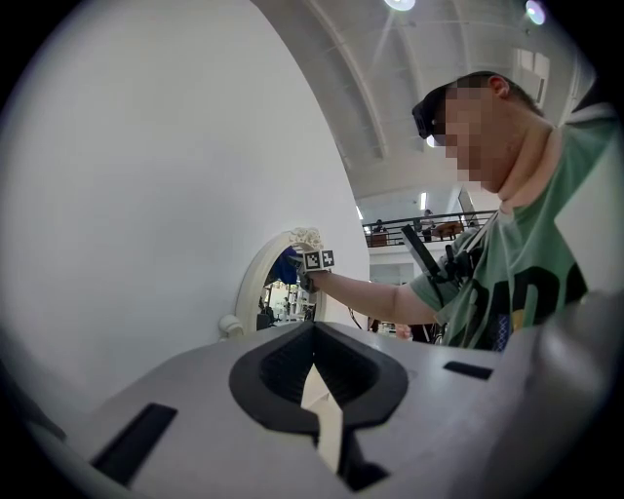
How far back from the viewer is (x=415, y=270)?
10.092 ft

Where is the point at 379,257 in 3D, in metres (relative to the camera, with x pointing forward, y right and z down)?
(3.744, 1.803, 0.270)

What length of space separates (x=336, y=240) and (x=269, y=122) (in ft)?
2.829

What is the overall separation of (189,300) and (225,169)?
1.295 ft

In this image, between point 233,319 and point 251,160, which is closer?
point 233,319

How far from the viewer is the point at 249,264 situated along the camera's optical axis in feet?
1.498

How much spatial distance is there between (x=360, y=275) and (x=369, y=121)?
457.5cm

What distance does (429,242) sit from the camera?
3.231 metres

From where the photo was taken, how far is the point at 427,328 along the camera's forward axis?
1259mm

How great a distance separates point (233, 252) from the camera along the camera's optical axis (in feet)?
1.355

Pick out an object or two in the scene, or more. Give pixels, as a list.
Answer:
- green shirt [526,282]
- mirror [254,282]

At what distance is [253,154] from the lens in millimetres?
486

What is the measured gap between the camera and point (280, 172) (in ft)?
2.016

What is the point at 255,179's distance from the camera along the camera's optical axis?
0.498 metres

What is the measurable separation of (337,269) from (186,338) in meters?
0.961

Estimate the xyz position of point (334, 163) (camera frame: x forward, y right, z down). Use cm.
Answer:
(125.6, 20.9, -79.0)

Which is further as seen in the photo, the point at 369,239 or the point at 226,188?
the point at 369,239
